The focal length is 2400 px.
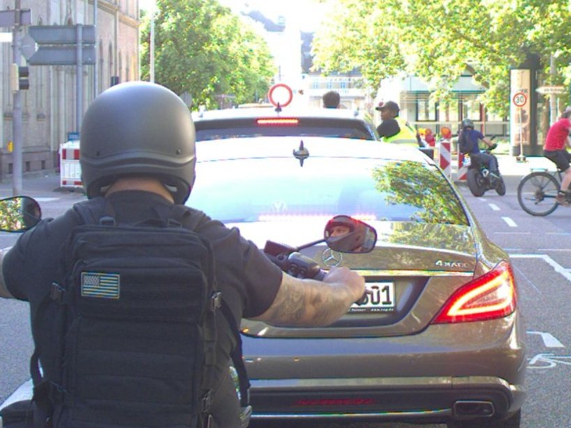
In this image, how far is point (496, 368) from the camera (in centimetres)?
973

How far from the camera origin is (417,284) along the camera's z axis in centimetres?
981

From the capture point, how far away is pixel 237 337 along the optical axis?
5.12 meters

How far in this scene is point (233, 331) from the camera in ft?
16.4

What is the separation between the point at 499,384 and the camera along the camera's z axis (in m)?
9.79

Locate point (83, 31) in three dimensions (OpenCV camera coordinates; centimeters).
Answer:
(-546, -490, 6482)

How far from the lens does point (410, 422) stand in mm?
9514

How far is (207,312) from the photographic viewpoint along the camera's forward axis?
488 centimetres

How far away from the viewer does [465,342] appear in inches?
383

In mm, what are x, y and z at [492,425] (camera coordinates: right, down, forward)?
(904, 916, 10453)

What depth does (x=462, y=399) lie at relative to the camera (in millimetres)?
9674
